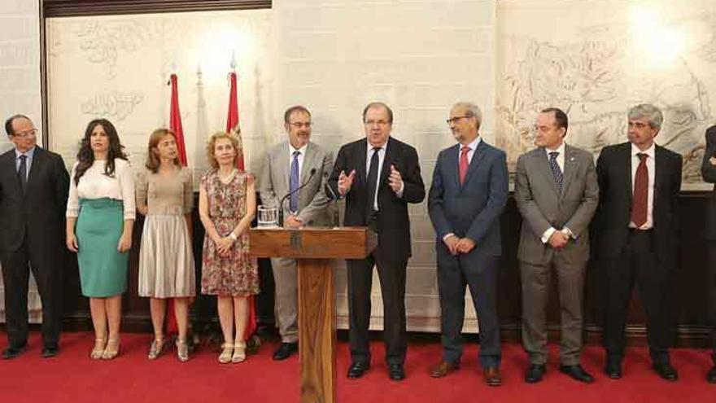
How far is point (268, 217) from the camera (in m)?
2.807
